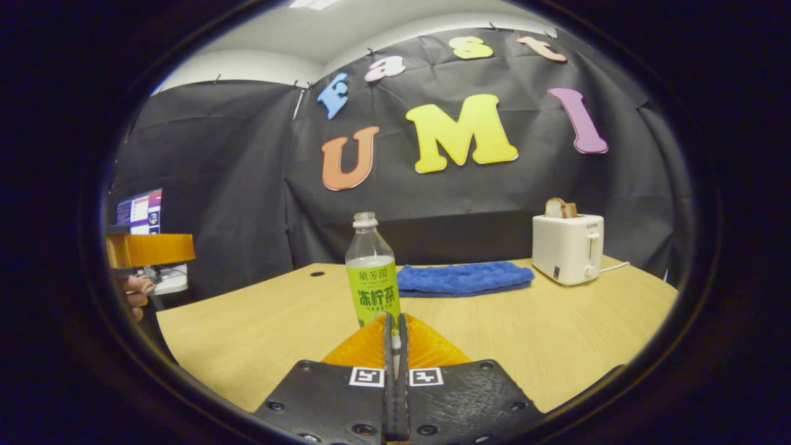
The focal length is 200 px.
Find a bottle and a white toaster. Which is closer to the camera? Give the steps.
Bottle: at (369, 255), depth ≈ 23.2 cm
White toaster: at (566, 237), depth ≈ 30.2 cm
Depths: 23.2 < 30.2
Closer to the camera: bottle
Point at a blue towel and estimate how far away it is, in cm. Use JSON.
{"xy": [468, 280], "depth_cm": 45.5}
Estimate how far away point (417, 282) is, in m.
0.488
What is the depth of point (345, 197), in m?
0.849
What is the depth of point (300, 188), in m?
0.960
